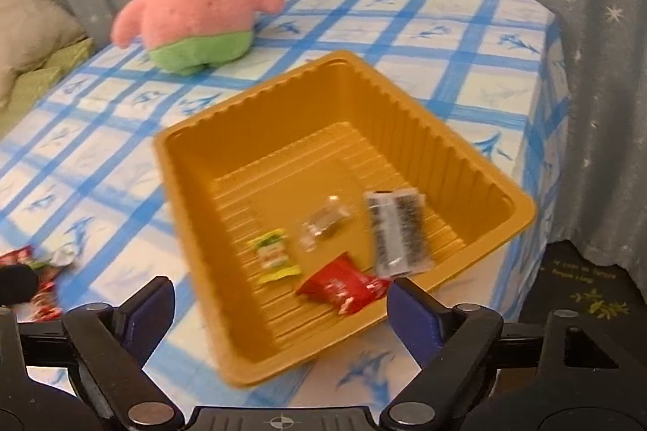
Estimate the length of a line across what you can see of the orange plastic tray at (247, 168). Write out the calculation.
Actual size ≈ 21.1 cm
Edge pixels: (189, 268), (457, 134)
Size in pixels = √((457 − 189)² + (268 − 134)²) = 300 px
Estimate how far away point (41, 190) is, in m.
0.547
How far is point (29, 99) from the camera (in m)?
1.115
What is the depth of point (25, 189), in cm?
56.0
